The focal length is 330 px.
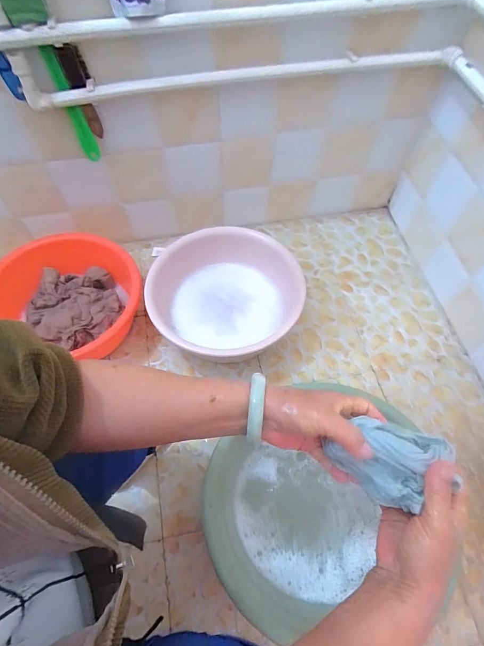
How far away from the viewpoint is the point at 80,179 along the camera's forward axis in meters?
0.971

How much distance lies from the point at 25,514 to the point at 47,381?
0.435 feet

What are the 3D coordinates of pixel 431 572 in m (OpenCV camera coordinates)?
(0.161, 0.215, 0.257)

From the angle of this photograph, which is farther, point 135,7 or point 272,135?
point 272,135

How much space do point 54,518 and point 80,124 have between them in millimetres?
923

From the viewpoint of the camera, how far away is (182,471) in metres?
0.752

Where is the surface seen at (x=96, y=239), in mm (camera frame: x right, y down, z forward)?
(-411, -215, 972)

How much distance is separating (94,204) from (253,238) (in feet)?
1.590

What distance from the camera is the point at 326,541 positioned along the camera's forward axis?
643 millimetres

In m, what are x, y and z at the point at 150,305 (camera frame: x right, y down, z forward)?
(-0.214, -0.026, 0.780)

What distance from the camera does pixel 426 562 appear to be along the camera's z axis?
0.858 feet

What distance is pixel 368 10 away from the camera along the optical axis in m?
0.749

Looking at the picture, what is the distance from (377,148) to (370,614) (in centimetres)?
110.7

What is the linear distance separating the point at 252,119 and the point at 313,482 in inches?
36.26

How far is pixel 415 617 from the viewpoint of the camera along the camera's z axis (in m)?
0.247

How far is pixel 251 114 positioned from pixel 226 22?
0.689 ft

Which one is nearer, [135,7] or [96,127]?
[135,7]

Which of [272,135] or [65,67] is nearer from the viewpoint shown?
[65,67]

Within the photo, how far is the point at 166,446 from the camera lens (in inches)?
30.63

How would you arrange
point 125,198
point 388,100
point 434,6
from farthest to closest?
point 125,198 → point 388,100 → point 434,6

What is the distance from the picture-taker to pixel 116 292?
3.247 feet

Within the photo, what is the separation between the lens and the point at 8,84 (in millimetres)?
765

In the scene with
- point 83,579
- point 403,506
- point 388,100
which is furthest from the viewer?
point 388,100
